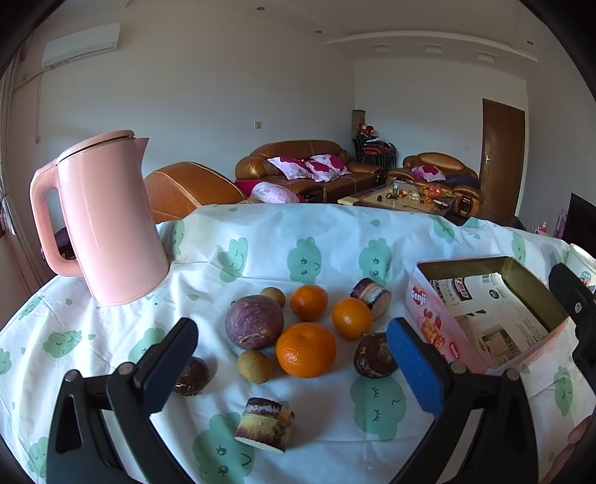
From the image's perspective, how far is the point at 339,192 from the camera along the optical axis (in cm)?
244.5

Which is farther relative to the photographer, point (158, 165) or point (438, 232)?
point (158, 165)

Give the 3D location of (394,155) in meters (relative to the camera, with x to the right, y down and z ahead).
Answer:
(1.950, -1.877, 3.719)

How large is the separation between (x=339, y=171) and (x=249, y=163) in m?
1.19

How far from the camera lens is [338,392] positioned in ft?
0.49

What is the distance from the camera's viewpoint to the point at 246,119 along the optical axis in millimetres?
2386

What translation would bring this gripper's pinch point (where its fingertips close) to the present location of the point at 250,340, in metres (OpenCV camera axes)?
(-0.031, 0.031, 0.035)

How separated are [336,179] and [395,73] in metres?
2.98

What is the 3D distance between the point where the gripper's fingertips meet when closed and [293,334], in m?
0.04

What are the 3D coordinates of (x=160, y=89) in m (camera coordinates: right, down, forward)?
(-1.283, -1.626, 1.513)

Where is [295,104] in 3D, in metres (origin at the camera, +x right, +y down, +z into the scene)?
(0.066, -2.213, 2.832)

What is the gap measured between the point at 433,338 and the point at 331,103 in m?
4.25

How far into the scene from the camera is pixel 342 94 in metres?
3.48

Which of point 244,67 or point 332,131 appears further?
point 332,131

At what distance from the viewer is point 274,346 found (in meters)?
0.19

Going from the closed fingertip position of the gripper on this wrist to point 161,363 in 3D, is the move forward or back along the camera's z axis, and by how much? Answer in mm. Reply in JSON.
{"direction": "back", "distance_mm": 64}

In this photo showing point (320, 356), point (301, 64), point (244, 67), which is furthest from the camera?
point (301, 64)

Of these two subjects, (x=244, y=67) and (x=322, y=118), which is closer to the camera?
(x=244, y=67)

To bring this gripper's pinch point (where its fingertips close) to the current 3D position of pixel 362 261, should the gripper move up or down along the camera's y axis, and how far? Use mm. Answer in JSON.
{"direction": "up", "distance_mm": 26}

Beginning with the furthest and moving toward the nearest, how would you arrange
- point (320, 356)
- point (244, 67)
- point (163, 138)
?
point (244, 67)
point (163, 138)
point (320, 356)

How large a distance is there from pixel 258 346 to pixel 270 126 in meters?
3.07

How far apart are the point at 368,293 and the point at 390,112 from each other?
4.67m

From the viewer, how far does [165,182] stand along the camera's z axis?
111.3 cm

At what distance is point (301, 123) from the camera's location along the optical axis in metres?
3.03

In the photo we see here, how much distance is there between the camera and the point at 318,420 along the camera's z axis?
0.13 meters

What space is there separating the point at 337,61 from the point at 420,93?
5.454 feet

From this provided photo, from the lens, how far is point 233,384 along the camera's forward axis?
155 millimetres
